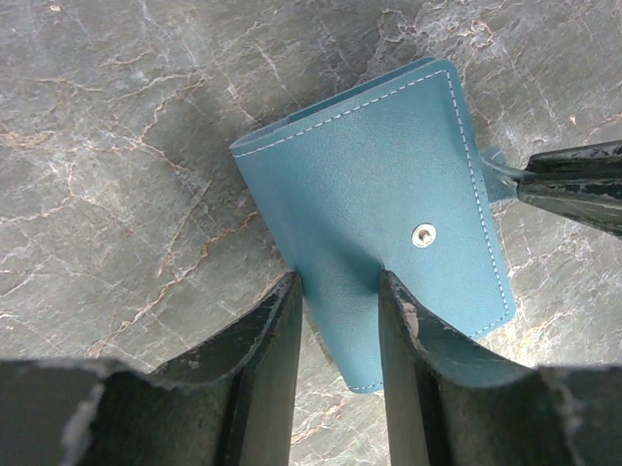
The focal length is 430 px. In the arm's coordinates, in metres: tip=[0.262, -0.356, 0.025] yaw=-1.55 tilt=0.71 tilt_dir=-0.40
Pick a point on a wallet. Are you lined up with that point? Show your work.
Wallet: pixel (364, 176)
Going straight down, the gripper lands at: (338, 281)
Error right in the image ≈ 0.006 m
Error up in the image ≈ 0.037 m
Image right, in the arm's axes = (cos(yaw), sin(yaw)) = (cos(-1.55), sin(-1.55)) = (0.021, -1.000)
Image up, in the arm's axes = (-sin(yaw), cos(yaw)) = (1.000, 0.021)
Move = error right × image right + error up × image up = 0.006 × (0.021, -1.000) + 0.037 × (1.000, 0.021) = (0.037, -0.005) m
Target = tip + move = (0.262, -0.356) + (0.037, -0.005) = (0.299, -0.361) m
Distance to move = √(0.037² + (-0.005)²) = 0.037 m
Lined up (within 0.02 m)? 0.037 ≥ 0.02, so no
